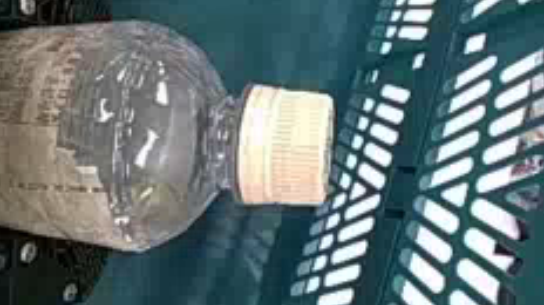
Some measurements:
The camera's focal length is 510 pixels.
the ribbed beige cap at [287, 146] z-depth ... 13.6 centimetres
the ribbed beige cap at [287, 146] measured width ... 2.5 centimetres
